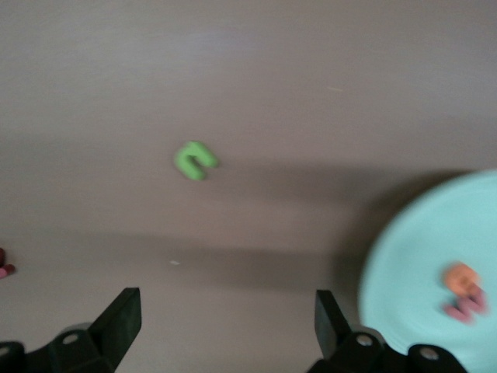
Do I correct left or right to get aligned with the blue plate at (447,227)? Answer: right
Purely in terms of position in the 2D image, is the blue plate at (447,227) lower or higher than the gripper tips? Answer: higher
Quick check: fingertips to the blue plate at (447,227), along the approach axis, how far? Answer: 8.0 centimeters
